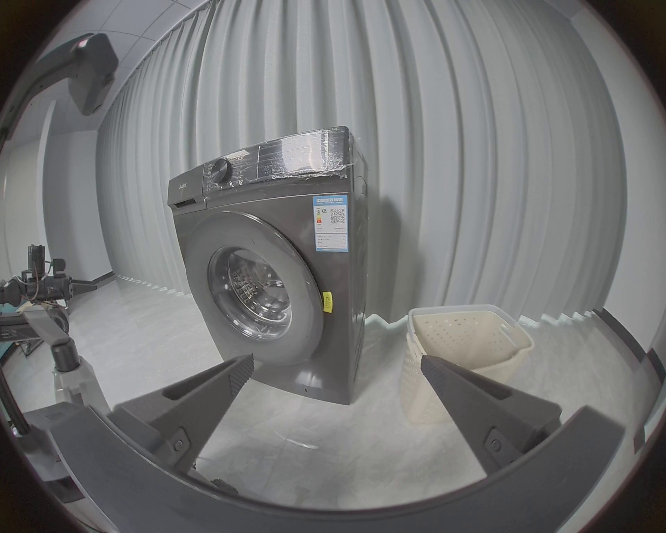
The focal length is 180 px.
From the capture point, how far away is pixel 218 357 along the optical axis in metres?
0.781

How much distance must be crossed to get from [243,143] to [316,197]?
0.865 meters

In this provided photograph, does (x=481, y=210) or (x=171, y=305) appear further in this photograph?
(x=171, y=305)

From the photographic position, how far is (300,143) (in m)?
0.298

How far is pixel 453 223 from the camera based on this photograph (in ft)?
2.438

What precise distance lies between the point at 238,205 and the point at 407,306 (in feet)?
3.093

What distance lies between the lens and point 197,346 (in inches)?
32.99

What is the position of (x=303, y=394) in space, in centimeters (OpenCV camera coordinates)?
(-11.5, 49.6, 59.9)

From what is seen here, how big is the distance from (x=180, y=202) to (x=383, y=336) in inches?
41.68

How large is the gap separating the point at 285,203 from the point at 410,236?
0.670 metres

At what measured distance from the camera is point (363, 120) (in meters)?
0.660

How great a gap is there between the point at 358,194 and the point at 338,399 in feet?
2.174

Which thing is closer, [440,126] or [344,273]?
[344,273]

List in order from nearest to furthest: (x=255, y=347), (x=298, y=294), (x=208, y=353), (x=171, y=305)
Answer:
(x=298, y=294) → (x=255, y=347) → (x=208, y=353) → (x=171, y=305)

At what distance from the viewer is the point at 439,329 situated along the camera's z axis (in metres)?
0.581

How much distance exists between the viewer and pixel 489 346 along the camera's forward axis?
514 millimetres

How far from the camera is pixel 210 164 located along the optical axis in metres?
0.365

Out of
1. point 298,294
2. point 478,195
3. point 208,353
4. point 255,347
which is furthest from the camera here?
point 208,353

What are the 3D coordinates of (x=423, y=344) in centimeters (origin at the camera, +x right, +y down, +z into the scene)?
(33.9, 29.6, 60.4)

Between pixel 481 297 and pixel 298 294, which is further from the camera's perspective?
pixel 481 297

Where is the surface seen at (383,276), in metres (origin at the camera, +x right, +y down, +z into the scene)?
(0.259, 0.052, 0.922)

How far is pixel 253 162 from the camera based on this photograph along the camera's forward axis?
1.084 ft

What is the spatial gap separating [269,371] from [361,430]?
0.395m
